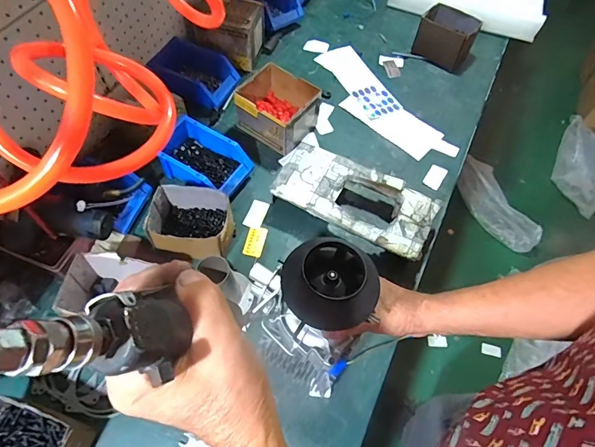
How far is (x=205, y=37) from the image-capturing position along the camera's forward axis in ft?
3.21

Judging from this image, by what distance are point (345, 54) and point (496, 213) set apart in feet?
3.29

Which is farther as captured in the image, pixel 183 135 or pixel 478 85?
pixel 478 85

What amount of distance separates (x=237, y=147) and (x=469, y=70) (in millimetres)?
708

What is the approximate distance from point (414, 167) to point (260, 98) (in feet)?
1.32

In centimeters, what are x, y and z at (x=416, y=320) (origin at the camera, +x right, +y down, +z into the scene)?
(14.4, 11.7, 48.6)

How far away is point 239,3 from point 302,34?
20.8 cm

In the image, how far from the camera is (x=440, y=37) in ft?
3.43

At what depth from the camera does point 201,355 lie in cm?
24.7

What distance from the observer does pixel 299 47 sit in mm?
1114

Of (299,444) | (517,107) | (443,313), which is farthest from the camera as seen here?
(517,107)

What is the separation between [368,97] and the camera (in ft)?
3.35

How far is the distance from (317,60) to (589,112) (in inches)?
67.78

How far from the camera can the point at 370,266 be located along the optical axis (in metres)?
0.44

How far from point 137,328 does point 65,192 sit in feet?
1.92

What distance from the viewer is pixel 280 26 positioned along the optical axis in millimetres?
1089

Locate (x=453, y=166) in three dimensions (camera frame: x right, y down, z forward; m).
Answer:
(0.361, -0.132, 0.932)

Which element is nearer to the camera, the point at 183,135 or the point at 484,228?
the point at 183,135

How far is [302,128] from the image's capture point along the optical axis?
37.81 inches

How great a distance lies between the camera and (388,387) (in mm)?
1331

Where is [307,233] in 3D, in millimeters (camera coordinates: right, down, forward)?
(20, 20, 819)

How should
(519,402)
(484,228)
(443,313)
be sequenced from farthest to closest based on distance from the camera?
1. (484,228)
2. (443,313)
3. (519,402)

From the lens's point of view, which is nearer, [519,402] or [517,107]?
[519,402]
